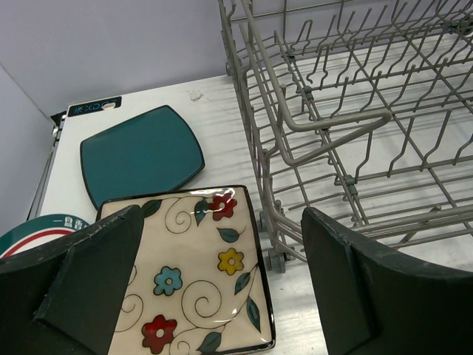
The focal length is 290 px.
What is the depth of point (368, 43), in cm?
57.2
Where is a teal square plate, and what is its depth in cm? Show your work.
Pixel: (148, 154)
Opposite edges: (85, 183), (195, 135)
Size in the image = sqrt((195 - 85)**2 + (183 - 135)**2) = 120 px
Real size ~ 18.6 cm
Distance from the camera = focal length * real size / size in the image = 290 * 18.6 / 120 = 45.0 cm
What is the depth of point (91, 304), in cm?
9.8
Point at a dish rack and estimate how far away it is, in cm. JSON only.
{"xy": [355, 92], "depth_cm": 50.5}
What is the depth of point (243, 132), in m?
0.494
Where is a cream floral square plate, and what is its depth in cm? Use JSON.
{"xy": [197, 295], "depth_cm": 33.6}
